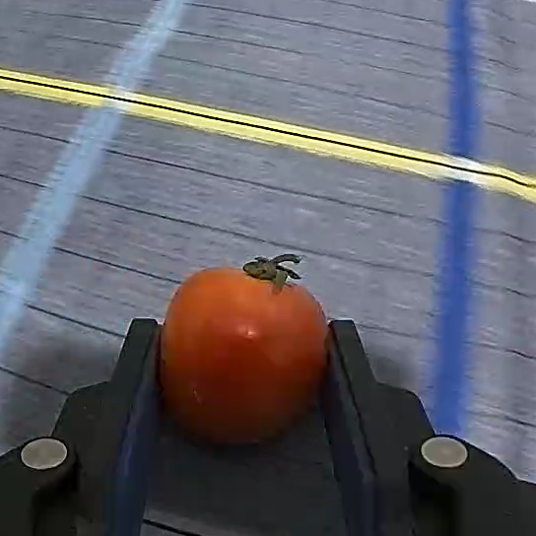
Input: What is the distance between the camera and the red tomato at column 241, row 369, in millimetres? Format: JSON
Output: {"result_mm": 100}
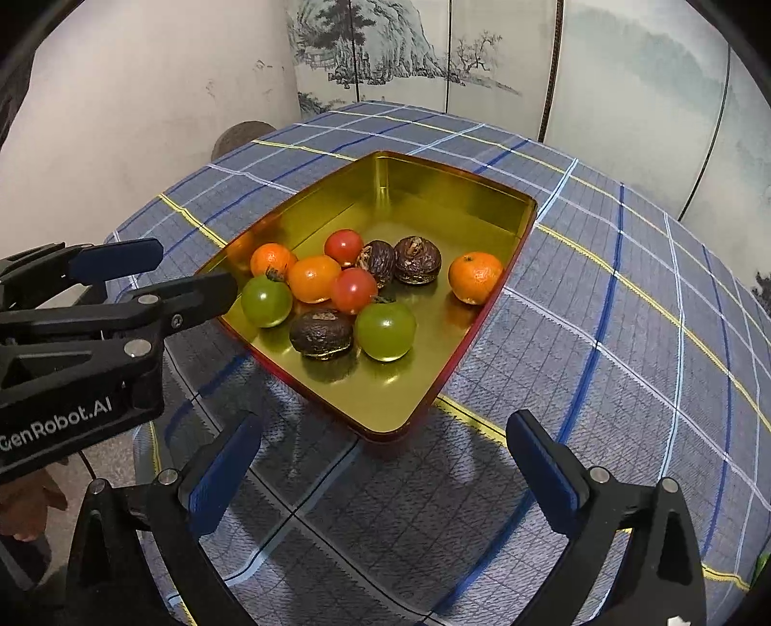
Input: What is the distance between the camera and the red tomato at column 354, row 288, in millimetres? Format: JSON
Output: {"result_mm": 184}
